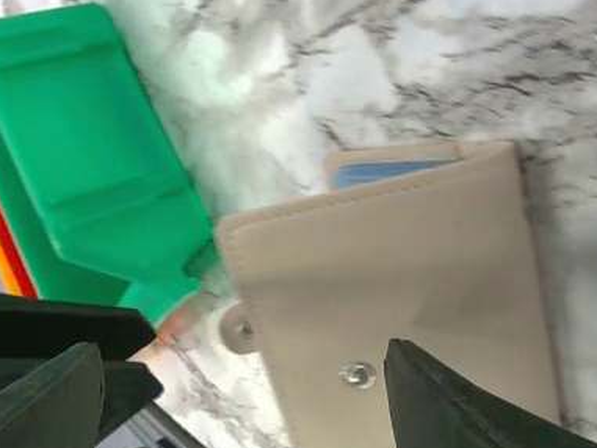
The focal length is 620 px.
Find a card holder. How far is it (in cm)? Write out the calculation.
Location: (417, 256)
Endpoints: (262, 355), (542, 308)
Apparent size = √((542 - 262)² + (355 - 308)²) = 284 px
Actual size ≈ 7.7 cm
Distance from the camera = focal length × actual size / apparent size = 620 × 7.7 / 284 = 16.8 cm
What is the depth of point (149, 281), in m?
0.302
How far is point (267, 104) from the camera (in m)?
0.239
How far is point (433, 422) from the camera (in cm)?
10.8
